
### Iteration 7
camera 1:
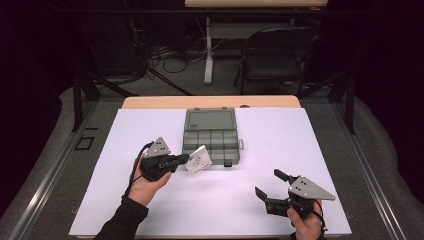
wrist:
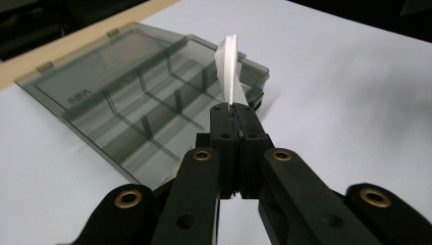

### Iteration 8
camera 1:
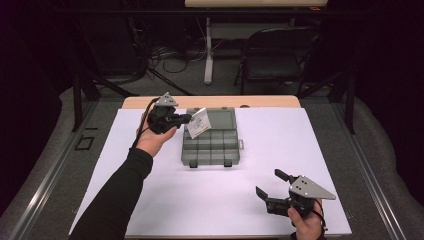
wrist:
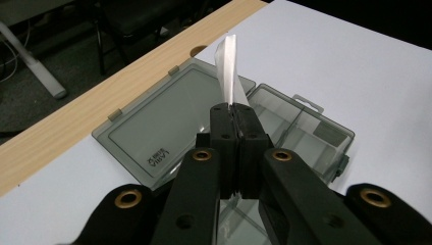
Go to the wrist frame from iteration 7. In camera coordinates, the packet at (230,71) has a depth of 11.7cm.
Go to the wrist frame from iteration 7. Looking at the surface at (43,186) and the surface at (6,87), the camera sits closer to the surface at (43,186).
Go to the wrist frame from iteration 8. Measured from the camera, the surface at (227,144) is 8.2cm away.
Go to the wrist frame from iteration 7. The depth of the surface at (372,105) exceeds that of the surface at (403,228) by 24.7cm.
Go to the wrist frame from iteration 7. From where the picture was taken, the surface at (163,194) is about 6.9cm away.
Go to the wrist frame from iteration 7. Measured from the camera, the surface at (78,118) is 23.1cm away.
